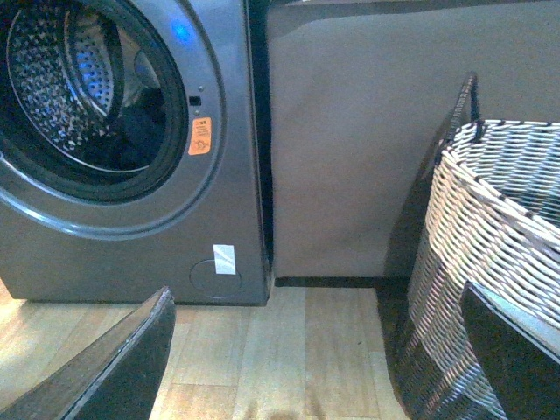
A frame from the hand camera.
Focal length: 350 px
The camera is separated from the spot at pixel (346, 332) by 718 mm.
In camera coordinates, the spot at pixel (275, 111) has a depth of 567 mm.
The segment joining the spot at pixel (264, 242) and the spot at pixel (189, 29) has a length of 397 mm.
